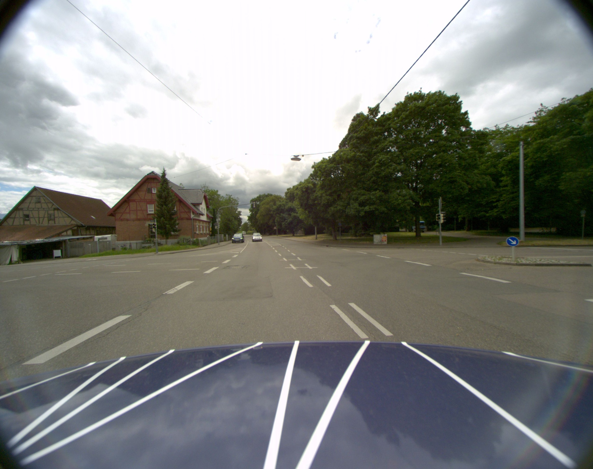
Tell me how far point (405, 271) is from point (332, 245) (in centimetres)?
1609

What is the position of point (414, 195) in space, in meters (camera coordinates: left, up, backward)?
(-11.61, 4.08, -20.74)

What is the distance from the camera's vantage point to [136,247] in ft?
95.0

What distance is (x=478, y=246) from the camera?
18272 mm

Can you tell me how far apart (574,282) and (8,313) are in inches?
610

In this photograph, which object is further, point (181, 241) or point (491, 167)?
point (491, 167)

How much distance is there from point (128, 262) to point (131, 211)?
57.3 feet

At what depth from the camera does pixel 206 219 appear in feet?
119

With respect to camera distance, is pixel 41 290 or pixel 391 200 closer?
pixel 41 290

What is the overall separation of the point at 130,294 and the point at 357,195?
69.0 feet

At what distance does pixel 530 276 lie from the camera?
724 cm

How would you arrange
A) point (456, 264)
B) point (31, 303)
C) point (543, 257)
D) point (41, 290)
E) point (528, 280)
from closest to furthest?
point (31, 303) → point (528, 280) → point (41, 290) → point (456, 264) → point (543, 257)

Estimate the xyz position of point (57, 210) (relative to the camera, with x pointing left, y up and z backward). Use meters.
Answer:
(38.73, 4.23, -33.59)

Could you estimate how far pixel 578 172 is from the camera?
56.5ft

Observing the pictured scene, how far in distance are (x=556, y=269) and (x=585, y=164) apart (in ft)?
60.0

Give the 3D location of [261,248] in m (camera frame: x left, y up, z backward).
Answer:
(4.03, -1.25, -22.95)

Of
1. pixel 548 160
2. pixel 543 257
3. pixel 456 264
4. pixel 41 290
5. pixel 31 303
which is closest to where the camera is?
pixel 31 303

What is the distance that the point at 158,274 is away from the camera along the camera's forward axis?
9722 mm

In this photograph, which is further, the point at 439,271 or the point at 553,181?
the point at 553,181

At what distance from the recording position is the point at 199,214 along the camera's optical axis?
30.7m

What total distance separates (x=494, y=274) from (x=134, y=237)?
3683 centimetres

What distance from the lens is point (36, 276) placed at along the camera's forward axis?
431 inches

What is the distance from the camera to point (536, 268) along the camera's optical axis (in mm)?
8266
